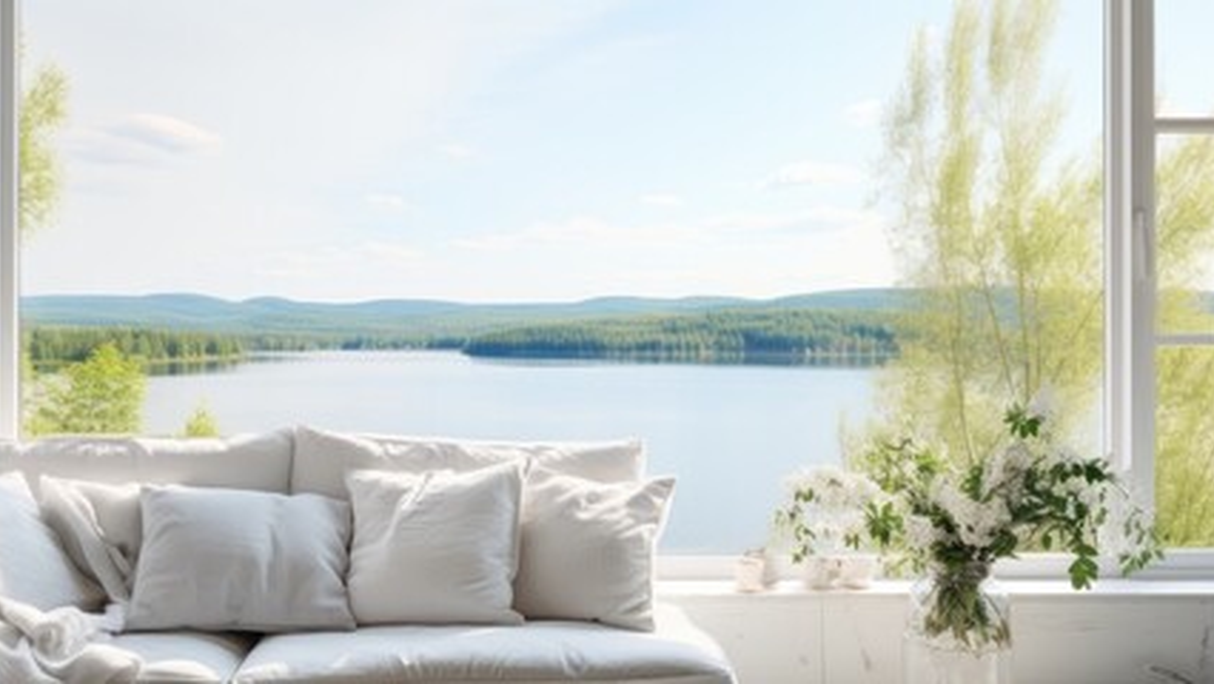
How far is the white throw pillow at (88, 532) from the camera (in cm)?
406.2
